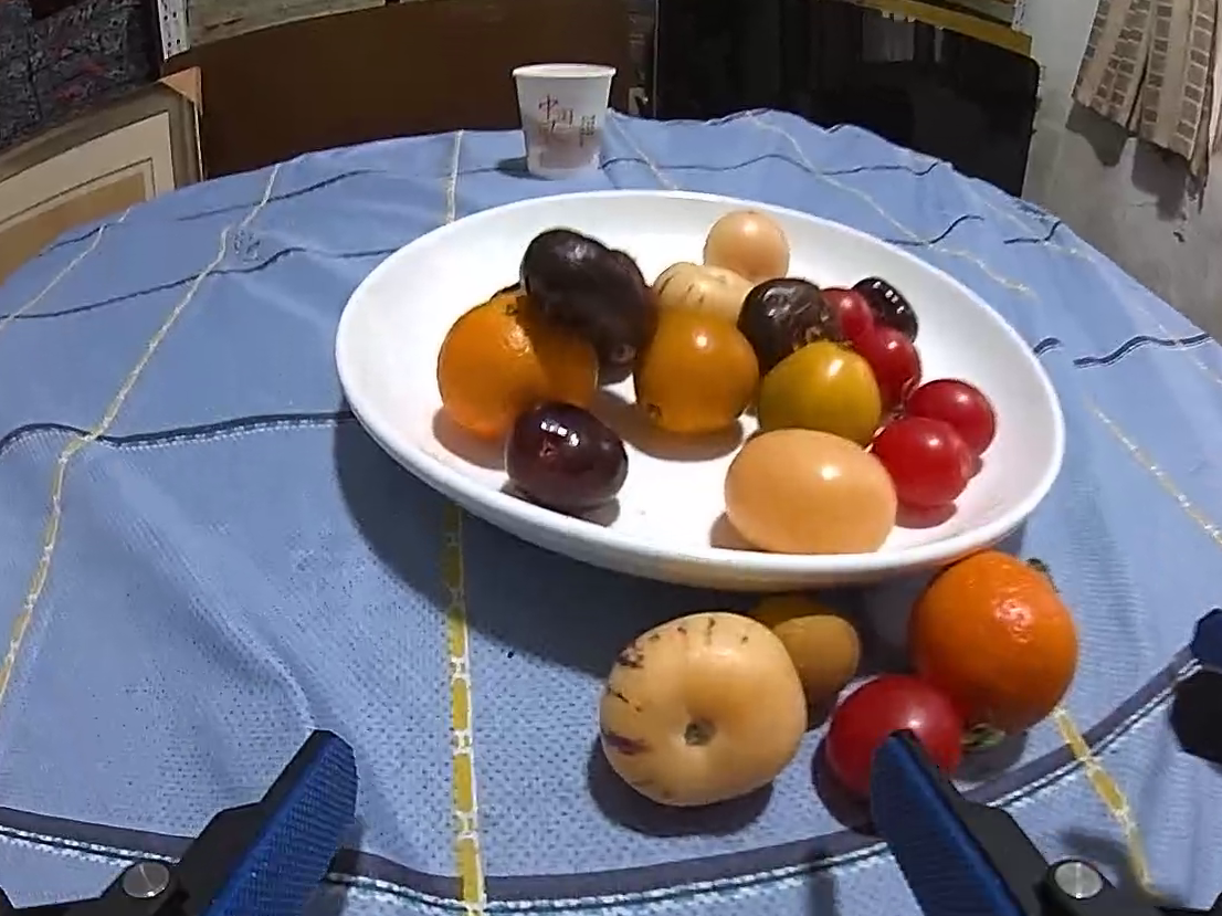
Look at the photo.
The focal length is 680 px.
Which way does the speckled pale fruit seen at (704, 703) slide in the picture if it's pulled away from the orange fruit seen at (992, 632), right or left? Left
In pixel coordinates where y counts downward from the top row, which of the big dark fruit seen at (562, 459) or the speckled pale fruit seen at (704, 703) has the larger y value? The speckled pale fruit
If a cover slid in from the right edge of the image, would the orange fruit seen at (992, 632) be hidden before or after the paper cup? Before
